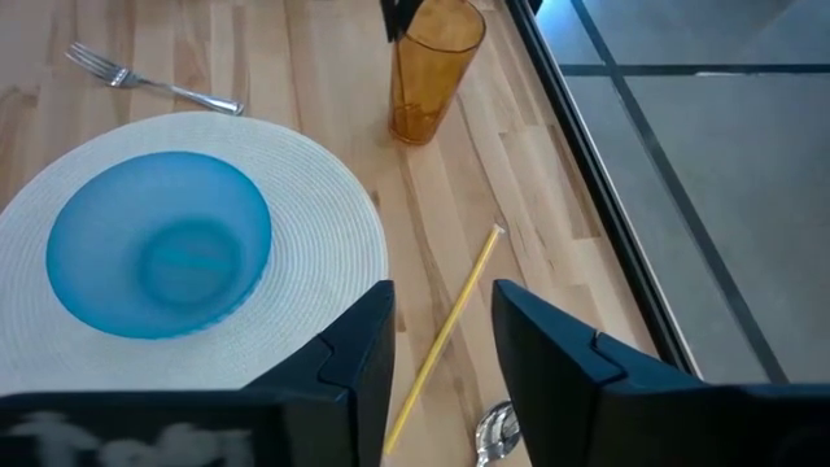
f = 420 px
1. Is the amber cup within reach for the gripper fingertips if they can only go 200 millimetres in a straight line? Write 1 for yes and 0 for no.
0
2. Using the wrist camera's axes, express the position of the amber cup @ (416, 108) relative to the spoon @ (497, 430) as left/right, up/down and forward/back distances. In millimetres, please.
left 76, up 317, forward 42
